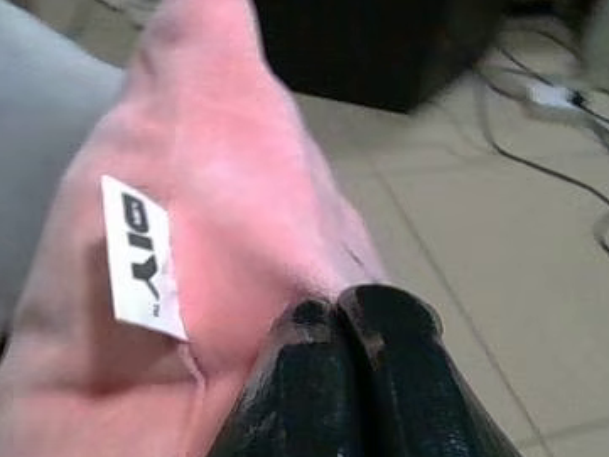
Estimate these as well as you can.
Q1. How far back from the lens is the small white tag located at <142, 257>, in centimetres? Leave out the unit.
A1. 12.5

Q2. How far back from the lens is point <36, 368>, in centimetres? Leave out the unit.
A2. 12.9

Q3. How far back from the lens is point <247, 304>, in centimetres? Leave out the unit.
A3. 11.7

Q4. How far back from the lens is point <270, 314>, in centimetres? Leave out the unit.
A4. 11.4

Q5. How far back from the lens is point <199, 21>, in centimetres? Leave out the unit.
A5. 19.0

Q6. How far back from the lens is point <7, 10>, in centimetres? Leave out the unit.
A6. 41.5

